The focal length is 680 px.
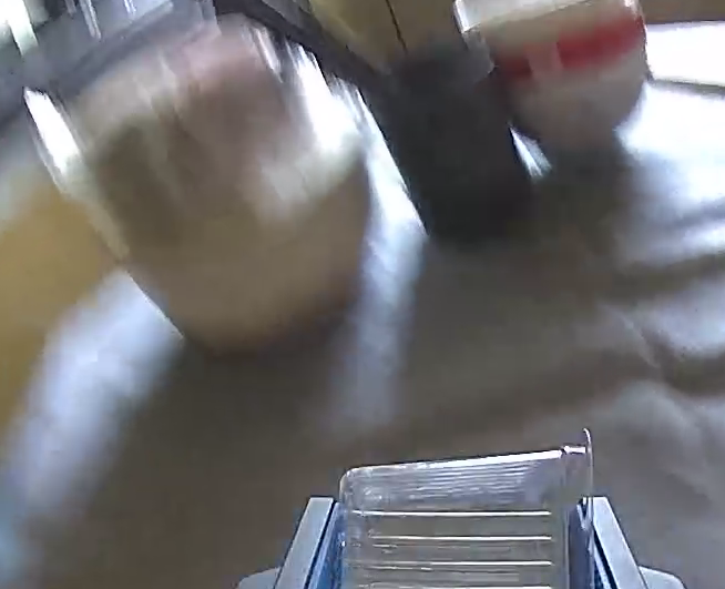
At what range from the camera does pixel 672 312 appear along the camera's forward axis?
29.5cm

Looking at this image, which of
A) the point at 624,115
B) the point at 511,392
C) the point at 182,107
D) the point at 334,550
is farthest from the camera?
the point at 624,115

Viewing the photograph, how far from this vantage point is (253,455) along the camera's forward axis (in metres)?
0.331

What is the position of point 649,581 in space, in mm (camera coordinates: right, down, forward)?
(40, 41, 85)

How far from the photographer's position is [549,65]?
0.370 m

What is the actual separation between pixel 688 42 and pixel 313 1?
78.6 cm

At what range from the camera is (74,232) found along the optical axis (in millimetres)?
625

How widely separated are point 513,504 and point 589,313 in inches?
8.82

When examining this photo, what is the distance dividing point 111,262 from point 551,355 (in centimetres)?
50.1

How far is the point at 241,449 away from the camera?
0.338 metres

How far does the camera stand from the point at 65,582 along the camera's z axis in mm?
308

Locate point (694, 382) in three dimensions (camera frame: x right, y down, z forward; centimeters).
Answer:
(13.9, 3.6, 26.1)

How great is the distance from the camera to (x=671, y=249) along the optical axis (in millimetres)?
328

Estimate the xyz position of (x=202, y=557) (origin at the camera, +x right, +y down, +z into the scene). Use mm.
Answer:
(-76, 119, 292)

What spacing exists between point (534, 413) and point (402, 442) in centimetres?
6.1

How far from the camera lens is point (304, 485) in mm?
304

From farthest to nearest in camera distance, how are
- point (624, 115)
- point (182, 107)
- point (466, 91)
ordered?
point (624, 115), point (466, 91), point (182, 107)

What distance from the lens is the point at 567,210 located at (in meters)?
0.389

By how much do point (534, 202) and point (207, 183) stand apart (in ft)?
0.644

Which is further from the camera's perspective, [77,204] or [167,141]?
[77,204]

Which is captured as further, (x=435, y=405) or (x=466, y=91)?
(x=466, y=91)

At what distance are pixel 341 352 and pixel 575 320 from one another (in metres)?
0.125

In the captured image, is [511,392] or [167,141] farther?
[167,141]
